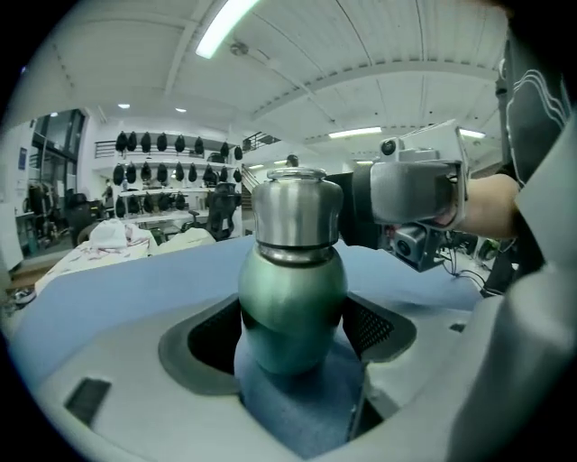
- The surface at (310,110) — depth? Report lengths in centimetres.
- approximately 237.4 centimetres
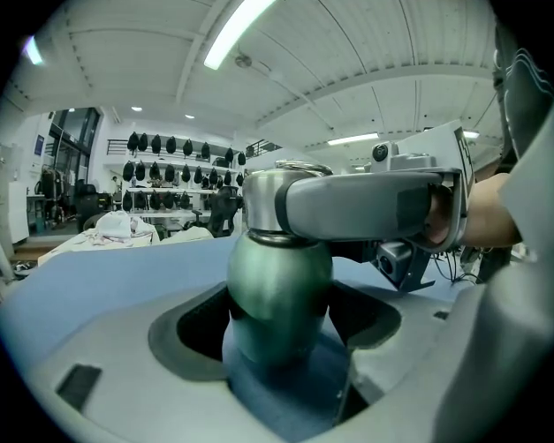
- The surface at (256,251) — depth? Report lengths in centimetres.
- approximately 8.9 centimetres
